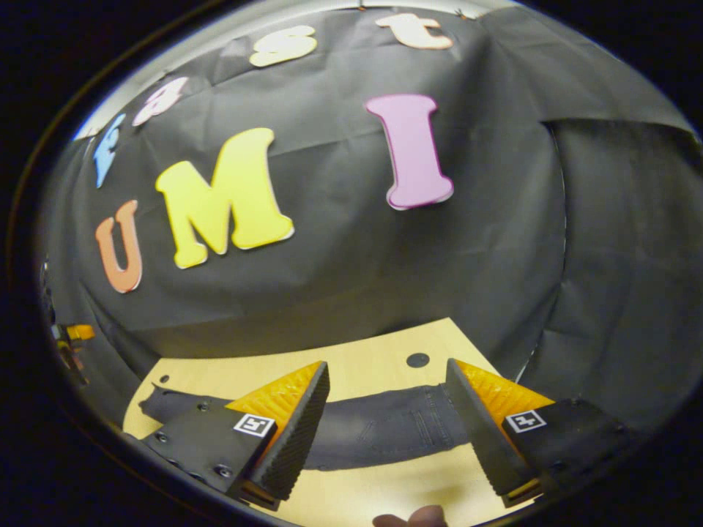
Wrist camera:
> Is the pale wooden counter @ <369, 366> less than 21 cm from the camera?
No
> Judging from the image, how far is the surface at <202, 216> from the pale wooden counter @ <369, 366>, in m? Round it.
approx 0.58 m
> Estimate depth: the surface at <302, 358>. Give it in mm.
It's about 594 mm away.
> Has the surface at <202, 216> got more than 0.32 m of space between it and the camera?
Yes
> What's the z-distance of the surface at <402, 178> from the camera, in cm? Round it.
Looks like 49 cm.
